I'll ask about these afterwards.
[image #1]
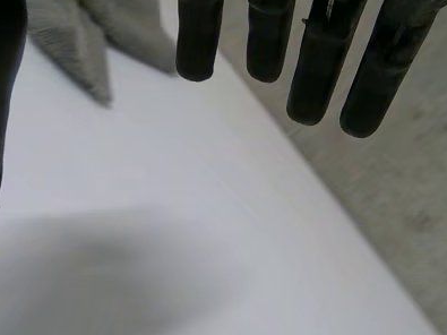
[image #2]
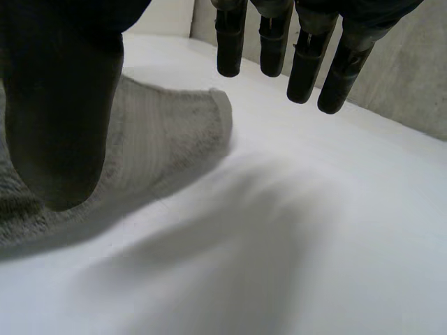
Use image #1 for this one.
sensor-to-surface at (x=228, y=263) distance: 37.3 cm.
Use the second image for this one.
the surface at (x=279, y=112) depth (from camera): 44.9 cm.
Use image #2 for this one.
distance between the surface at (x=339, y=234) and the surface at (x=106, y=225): 19.1 cm.
